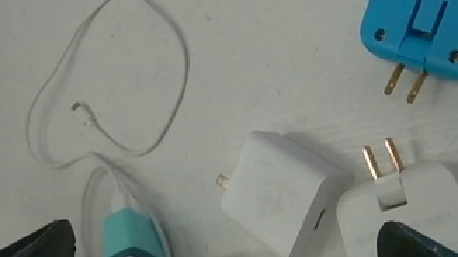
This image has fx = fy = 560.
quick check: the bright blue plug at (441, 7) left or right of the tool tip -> right
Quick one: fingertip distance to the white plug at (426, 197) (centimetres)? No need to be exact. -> 14 cm
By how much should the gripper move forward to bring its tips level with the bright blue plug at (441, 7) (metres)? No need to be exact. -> 0.13 m
